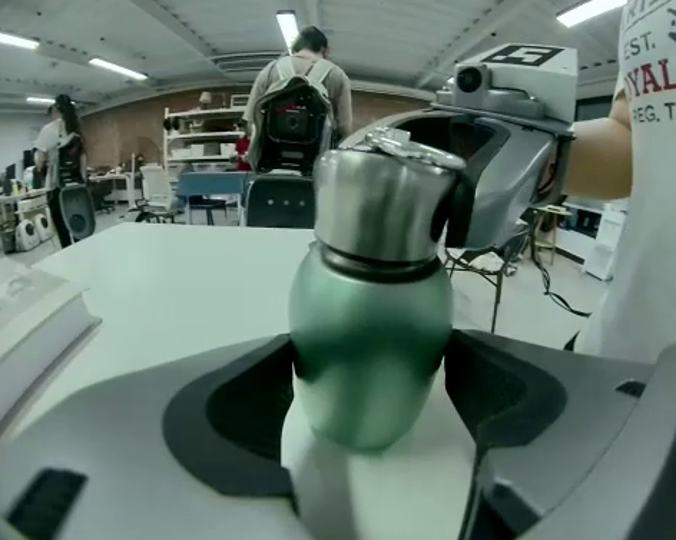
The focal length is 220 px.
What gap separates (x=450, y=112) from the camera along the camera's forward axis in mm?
105

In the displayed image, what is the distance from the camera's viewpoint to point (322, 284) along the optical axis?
65 mm

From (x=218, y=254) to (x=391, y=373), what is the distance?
1.071 feet

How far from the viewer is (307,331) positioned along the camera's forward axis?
0.236 ft

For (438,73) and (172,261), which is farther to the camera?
(438,73)

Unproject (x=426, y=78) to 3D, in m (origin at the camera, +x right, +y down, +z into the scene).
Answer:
(1.516, -3.415, 2.727)

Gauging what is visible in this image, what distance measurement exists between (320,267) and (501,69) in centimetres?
15.6

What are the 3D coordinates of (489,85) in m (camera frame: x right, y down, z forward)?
(0.090, -0.110, 0.082)

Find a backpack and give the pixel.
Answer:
(297,109)

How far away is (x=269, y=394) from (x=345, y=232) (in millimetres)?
63

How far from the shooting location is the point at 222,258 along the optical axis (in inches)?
12.14

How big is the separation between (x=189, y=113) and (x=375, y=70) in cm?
358.8

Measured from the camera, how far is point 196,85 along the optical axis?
2.939m

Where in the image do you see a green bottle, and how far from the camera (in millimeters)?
[373,338], 62 millimeters

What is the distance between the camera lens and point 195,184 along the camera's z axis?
6.914ft

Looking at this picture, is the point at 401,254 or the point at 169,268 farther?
the point at 169,268

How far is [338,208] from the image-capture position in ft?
0.185

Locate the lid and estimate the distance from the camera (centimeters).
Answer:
(380, 201), 5.0 centimeters

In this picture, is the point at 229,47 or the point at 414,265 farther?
the point at 229,47

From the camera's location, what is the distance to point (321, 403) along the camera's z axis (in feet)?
0.279
